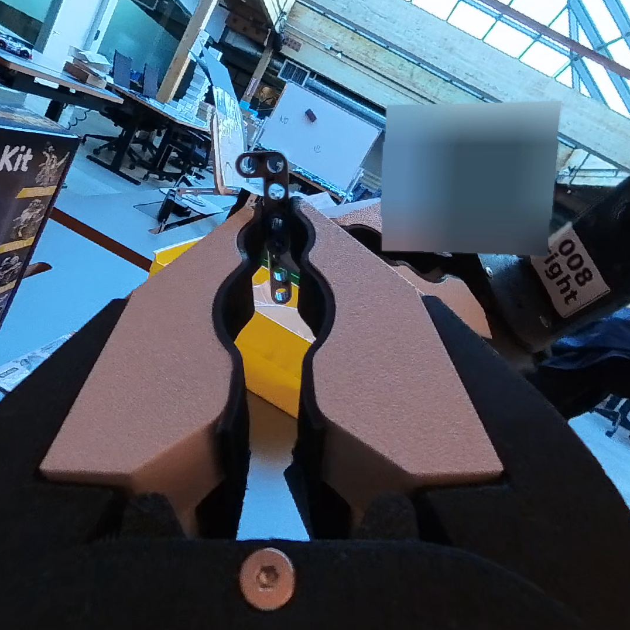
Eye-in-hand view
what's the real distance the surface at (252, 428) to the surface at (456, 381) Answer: ~49.7 centimetres
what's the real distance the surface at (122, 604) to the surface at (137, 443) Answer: ~2.2 centimetres
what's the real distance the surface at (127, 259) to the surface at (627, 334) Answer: ~118.2 centimetres
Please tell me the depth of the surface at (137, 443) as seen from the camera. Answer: ~7.0 centimetres
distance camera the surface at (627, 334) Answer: ~123.5 centimetres
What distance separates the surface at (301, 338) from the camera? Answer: ~58.1 centimetres
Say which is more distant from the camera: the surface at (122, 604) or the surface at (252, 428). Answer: the surface at (252, 428)
